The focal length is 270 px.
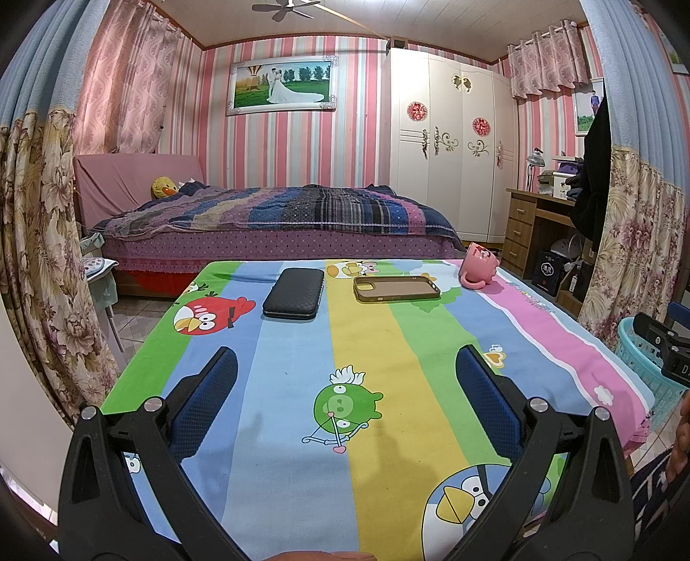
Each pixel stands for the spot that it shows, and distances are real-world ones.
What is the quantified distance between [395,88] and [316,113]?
101.2 cm

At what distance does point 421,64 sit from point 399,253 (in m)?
2.319

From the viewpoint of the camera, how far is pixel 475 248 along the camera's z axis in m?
0.499

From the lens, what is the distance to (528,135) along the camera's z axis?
220.7 centimetres

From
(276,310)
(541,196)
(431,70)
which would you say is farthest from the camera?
(431,70)

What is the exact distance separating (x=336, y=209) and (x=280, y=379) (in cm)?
107.0

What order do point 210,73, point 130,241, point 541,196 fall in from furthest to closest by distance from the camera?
point 210,73 > point 541,196 > point 130,241

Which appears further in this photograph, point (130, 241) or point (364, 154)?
point (364, 154)

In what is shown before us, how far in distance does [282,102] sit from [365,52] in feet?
4.073

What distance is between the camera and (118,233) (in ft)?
3.660

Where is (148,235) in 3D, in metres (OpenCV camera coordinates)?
(-1.056, -0.210, 1.142)

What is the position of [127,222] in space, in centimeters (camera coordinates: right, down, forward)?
(-127.7, -30.2, 115.5)

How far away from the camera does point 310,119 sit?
2.752m

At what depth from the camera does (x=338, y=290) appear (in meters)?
0.465

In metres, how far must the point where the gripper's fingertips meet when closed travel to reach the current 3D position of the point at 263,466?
0.136

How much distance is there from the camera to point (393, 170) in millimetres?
2452

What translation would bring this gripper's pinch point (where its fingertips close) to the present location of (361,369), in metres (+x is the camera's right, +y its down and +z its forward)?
(0.018, 0.070, 0.151)

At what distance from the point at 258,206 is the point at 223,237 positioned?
0.784 feet

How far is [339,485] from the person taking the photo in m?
0.153

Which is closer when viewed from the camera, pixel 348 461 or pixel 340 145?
pixel 348 461

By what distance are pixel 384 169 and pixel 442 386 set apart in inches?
110.57

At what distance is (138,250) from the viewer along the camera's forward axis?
1158mm

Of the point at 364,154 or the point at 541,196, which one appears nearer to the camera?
the point at 541,196

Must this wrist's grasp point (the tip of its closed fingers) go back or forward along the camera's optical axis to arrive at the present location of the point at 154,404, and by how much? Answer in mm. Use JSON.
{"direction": "back", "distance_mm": 73}

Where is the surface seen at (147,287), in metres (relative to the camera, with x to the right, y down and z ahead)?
(-1.180, 0.076, 1.271)

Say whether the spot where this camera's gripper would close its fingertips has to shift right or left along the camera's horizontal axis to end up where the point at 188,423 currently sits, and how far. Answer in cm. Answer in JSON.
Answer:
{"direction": "left", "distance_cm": 4.8}

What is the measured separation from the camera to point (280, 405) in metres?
0.226
